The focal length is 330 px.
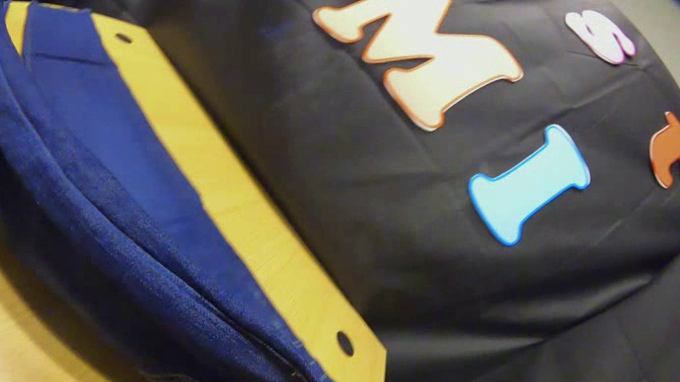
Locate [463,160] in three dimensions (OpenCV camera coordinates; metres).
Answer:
(0.220, -0.069, 0.540)

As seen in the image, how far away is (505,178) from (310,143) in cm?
36.3

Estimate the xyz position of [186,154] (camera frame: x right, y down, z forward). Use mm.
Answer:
(-236, -74, 457)

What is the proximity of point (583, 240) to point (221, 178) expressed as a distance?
0.735 metres

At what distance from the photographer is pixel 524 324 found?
0.603 m

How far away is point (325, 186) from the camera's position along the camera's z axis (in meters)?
0.587

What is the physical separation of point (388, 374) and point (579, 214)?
2.120 feet

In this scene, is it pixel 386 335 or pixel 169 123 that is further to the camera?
pixel 386 335

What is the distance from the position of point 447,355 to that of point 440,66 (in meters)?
0.726

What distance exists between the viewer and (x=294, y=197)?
60.9 cm

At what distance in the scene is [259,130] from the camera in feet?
1.938

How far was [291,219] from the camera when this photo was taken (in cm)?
62.8

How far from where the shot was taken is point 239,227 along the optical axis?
1.539ft

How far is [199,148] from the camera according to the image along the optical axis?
0.505 m

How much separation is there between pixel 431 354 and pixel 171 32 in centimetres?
106.6

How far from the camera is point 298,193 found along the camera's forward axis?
60.3cm

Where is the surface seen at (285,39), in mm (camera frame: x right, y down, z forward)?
(-93, -330, 528)

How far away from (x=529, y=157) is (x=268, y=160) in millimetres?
497

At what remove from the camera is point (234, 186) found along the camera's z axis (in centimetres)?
53.3
